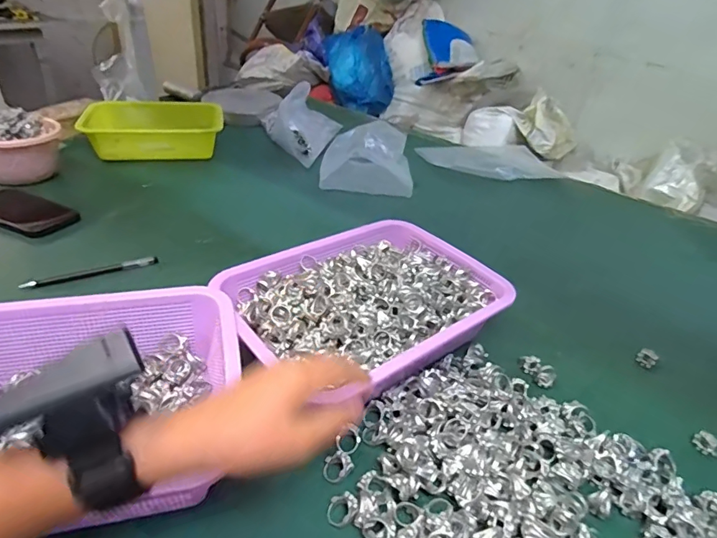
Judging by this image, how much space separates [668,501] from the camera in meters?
0.390

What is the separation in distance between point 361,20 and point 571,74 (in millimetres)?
914

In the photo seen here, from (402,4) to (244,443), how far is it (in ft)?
6.492

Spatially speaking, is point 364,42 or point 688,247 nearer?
point 688,247

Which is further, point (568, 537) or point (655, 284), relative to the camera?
point (655, 284)

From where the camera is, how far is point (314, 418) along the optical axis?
0.901 ft

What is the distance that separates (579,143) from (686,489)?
5.597 ft

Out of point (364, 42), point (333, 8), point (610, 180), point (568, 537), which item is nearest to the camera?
point (568, 537)

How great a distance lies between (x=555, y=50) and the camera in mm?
1701

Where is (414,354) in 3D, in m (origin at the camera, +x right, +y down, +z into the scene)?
(0.053, 0.080, 0.433)

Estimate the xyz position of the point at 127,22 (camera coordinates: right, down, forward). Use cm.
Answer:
(-50.6, -54.2, 102.1)

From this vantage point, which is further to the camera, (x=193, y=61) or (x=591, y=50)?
(x=193, y=61)

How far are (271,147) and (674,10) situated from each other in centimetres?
144.6

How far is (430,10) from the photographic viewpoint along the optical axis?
1.918 metres

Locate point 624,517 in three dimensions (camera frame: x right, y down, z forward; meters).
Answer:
(0.234, 0.218, 0.398)

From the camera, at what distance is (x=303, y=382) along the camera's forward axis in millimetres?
283

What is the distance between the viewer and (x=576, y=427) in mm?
458

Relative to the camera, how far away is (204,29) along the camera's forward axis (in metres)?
2.547

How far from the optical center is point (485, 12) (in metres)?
1.897

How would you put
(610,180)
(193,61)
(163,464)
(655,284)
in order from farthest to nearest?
(193,61) > (610,180) > (655,284) > (163,464)

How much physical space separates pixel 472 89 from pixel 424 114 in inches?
9.54

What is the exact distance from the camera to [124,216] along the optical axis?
0.777 meters

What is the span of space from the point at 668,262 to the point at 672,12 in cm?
118.2
